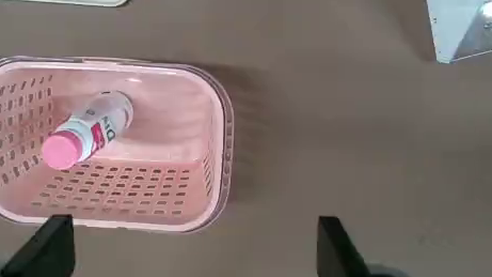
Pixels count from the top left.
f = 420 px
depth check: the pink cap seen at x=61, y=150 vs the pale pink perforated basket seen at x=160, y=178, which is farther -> The pale pink perforated basket
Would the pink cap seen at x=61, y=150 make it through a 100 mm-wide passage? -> Yes
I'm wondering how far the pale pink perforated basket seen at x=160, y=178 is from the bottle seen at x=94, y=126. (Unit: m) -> 0.163 m
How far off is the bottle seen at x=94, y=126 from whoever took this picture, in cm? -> 48.2 cm
